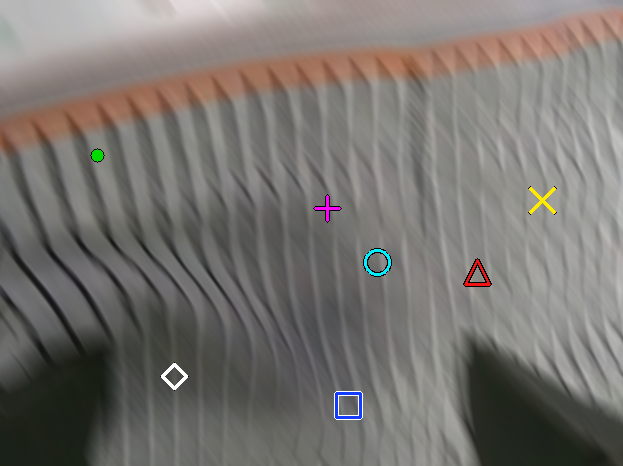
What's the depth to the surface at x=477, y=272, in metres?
0.179
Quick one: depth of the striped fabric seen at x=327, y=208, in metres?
0.155
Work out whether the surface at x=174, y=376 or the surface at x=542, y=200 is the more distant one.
surface at x=542, y=200
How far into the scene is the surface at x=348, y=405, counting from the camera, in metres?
0.175
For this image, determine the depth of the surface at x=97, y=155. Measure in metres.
0.132
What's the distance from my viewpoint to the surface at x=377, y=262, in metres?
0.165
